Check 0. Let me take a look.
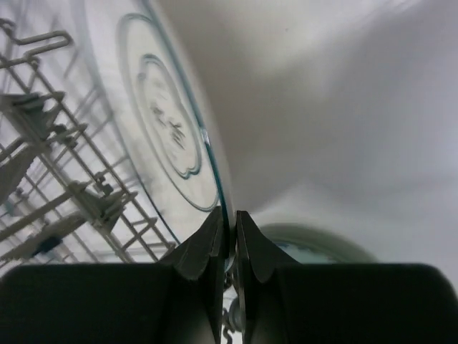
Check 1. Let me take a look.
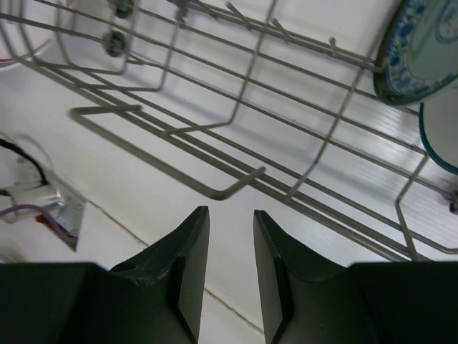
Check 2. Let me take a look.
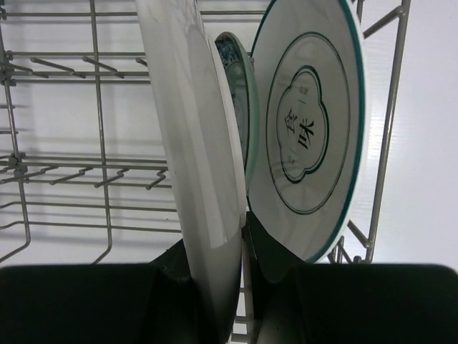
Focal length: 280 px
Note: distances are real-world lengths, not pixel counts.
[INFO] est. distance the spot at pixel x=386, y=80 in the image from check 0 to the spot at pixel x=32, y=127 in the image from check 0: 9.0 inches
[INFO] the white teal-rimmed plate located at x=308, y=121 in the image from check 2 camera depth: 7.8 inches
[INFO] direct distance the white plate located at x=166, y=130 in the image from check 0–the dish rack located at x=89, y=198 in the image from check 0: 3.1 inches
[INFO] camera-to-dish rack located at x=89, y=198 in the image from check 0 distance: 8.4 inches
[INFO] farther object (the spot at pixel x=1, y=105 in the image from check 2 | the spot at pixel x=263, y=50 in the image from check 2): The spot at pixel x=1, y=105 in the image from check 2
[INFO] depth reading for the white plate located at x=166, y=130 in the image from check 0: 8.1 inches
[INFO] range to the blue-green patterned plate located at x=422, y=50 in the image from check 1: 8.3 inches
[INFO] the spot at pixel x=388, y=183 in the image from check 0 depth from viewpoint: 6.2 inches
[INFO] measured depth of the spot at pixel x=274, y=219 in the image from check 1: 14.5 inches
